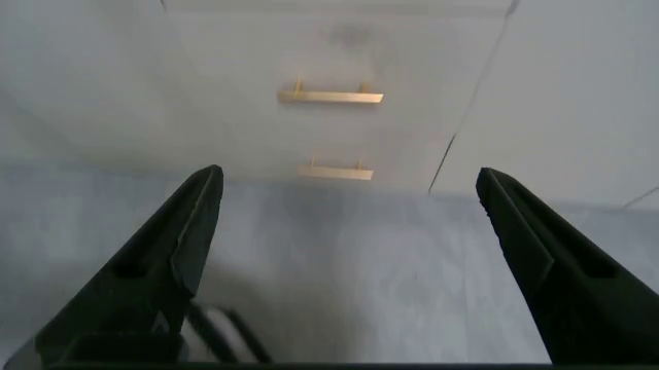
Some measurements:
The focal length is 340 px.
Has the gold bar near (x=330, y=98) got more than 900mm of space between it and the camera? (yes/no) No
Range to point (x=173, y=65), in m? 0.505m
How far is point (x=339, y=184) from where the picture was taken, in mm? 843mm
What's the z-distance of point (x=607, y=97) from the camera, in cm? 46.6cm
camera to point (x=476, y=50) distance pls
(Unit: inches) 16.6in
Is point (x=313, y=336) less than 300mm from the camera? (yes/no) No
